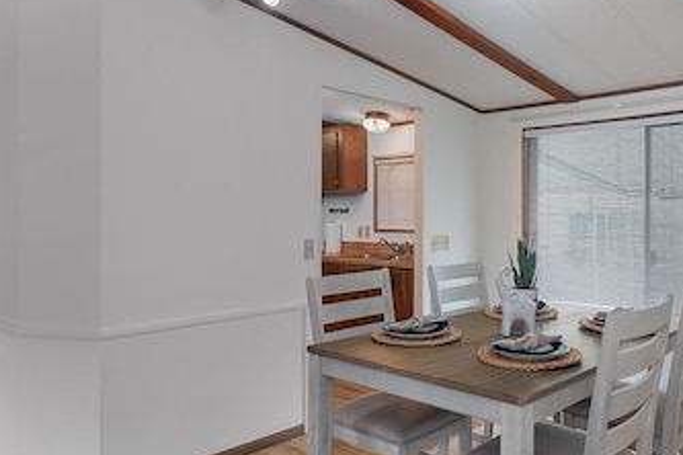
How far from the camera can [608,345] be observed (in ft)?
4.90

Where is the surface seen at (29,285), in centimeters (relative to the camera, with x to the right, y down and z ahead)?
(-131, 24, 267)

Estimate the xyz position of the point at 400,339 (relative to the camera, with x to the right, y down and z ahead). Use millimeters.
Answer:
(223, 400, 2111)

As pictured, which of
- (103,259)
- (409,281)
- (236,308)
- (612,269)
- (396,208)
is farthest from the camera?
(396,208)

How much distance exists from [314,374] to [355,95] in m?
2.14

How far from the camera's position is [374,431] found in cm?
210

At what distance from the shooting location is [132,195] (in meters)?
2.71

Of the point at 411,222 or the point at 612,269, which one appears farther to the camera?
the point at 411,222

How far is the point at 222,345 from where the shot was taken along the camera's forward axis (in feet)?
10.0

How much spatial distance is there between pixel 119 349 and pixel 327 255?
339cm

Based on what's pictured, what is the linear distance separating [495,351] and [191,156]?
1.76 m

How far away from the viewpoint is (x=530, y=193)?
4.37 metres

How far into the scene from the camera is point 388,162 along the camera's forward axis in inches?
225

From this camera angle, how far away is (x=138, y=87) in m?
2.73

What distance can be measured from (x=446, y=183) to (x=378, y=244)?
1.60 metres

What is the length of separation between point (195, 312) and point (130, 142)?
86cm

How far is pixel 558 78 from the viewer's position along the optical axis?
12.0 feet

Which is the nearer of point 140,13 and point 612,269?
point 140,13

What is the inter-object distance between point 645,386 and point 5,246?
266cm

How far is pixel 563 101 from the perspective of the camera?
399cm

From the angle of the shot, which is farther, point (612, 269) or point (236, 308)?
point (612, 269)

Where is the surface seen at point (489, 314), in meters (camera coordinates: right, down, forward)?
(0.69, 0.40, 2.65)

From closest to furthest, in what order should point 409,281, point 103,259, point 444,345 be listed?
point 444,345
point 103,259
point 409,281
